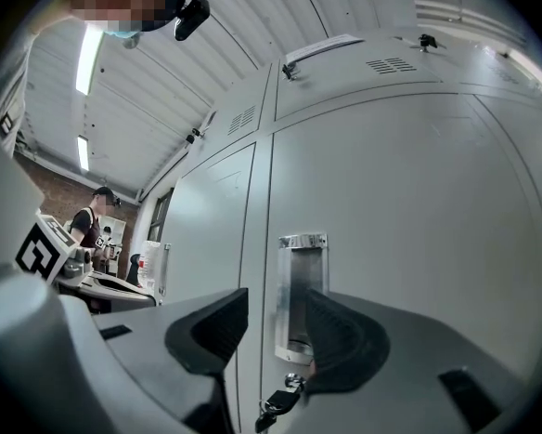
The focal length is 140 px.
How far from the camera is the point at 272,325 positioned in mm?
100

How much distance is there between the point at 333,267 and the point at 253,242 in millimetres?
77

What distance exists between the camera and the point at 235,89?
383 millimetres

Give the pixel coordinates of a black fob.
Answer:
(279, 404)

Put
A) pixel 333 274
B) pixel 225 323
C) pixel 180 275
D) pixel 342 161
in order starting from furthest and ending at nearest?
pixel 180 275 > pixel 342 161 > pixel 333 274 > pixel 225 323

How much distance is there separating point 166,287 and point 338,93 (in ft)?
1.386

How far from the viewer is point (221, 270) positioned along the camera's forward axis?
5.89 inches

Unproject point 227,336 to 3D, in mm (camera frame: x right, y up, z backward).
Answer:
(-27, -72, -68)

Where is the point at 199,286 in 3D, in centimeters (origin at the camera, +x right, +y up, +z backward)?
(-9.6, -9.2, -16.4)

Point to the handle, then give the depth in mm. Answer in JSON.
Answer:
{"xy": [299, 292], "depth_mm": 110}

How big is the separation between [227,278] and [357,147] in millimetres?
183

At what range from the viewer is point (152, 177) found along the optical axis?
234.3 cm

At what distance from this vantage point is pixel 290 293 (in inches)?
4.00

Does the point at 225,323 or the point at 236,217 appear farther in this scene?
the point at 236,217

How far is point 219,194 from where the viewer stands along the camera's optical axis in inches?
7.73

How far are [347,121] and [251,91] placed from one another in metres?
0.309

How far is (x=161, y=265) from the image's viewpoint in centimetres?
25.4

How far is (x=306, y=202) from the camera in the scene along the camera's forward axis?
0.391 ft

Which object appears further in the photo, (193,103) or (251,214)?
(193,103)
